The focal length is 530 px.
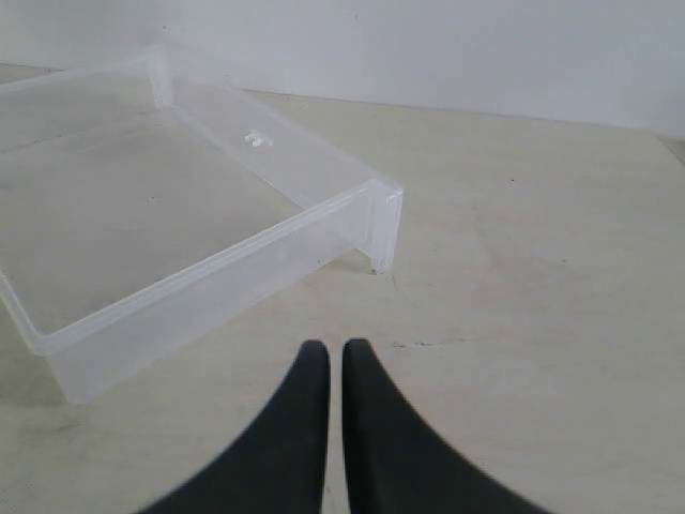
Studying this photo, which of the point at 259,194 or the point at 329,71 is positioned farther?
the point at 329,71

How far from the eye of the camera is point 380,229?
0.388 metres

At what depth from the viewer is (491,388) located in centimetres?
32.4

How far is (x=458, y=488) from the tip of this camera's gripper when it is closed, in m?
0.057

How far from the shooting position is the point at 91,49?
64.2 cm

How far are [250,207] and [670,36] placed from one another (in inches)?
19.48

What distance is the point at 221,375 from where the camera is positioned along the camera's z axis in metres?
0.315

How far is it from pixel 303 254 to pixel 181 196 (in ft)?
0.485

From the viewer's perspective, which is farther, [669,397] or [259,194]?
[259,194]

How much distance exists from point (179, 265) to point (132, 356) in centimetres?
9.9

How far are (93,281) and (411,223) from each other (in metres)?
0.251

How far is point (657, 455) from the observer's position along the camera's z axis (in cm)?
29.8

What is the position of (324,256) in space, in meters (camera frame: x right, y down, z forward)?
(-0.012, 0.016, 0.395)

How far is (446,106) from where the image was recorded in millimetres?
652

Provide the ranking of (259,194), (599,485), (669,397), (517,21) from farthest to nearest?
(517,21) > (259,194) > (669,397) > (599,485)

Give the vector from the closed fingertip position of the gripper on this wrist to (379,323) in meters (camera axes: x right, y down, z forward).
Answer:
(0.027, 0.029, 0.238)

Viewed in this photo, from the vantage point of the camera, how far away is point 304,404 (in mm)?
87

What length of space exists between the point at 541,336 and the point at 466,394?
0.080m

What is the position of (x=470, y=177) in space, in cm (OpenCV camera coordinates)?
(12.9, -5.7, 52.6)

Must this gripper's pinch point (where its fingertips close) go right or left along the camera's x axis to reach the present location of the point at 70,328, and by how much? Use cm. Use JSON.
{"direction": "left", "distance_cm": 13.1}

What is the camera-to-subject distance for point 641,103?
630 mm

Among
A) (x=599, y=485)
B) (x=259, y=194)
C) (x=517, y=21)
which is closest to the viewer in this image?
(x=599, y=485)

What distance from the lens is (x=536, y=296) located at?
1.292 ft

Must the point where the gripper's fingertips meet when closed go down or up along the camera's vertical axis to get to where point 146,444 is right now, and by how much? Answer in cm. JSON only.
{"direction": "down", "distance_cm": 7.8}

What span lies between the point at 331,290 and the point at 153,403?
139 mm

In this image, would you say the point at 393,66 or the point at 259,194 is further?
the point at 393,66

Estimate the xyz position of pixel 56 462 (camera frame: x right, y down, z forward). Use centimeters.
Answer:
(-14.2, 11.4, 26.7)
